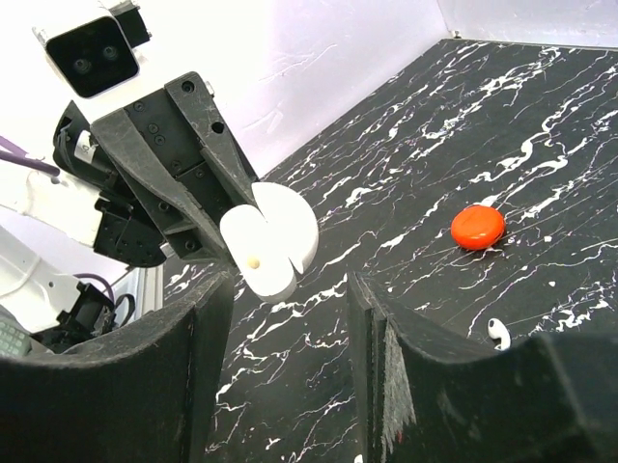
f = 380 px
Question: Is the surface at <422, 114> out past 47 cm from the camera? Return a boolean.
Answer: True

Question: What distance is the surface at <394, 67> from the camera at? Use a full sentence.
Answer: The image puts the surface at <394, 67> at a depth of 75.8 cm.

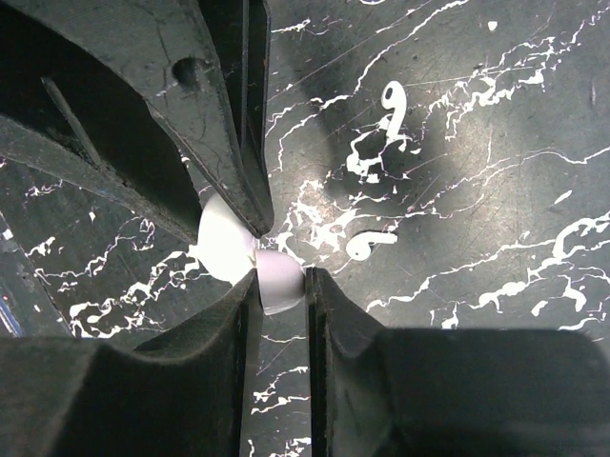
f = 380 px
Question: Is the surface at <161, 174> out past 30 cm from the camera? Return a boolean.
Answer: False

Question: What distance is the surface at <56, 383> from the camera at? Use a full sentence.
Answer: The image puts the surface at <56, 383> at a depth of 3.9 cm.

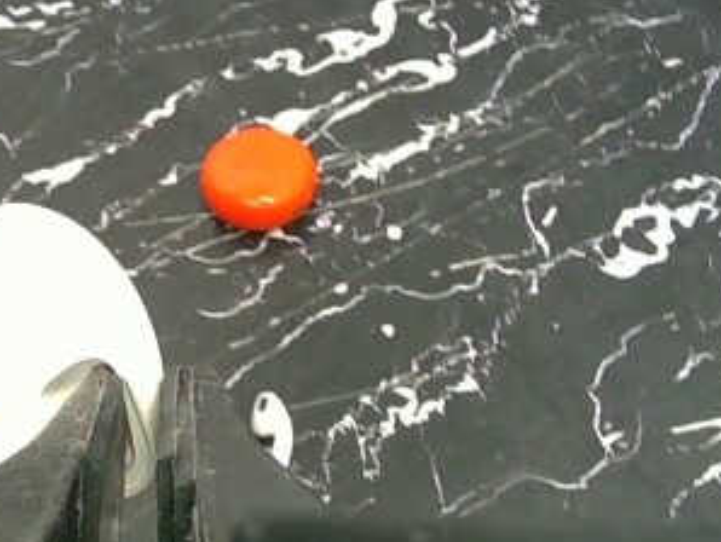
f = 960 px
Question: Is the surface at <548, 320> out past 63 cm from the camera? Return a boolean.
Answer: False

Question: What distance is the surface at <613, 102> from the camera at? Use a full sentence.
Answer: The image puts the surface at <613, 102> at a depth of 45.5 cm.

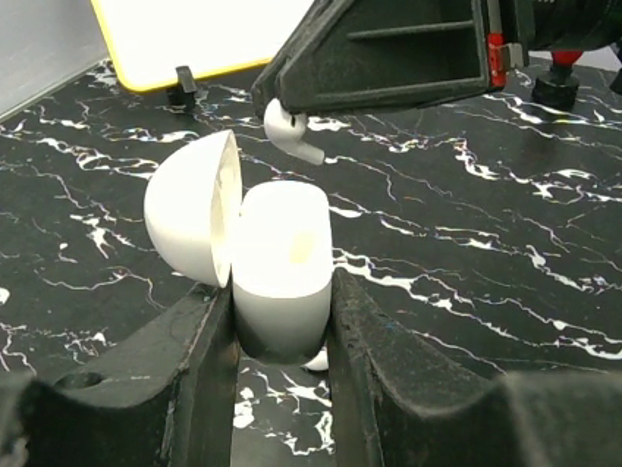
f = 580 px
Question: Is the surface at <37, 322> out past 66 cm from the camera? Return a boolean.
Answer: False

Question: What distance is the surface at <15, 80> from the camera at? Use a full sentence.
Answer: The image puts the surface at <15, 80> at a depth of 59.2 cm.

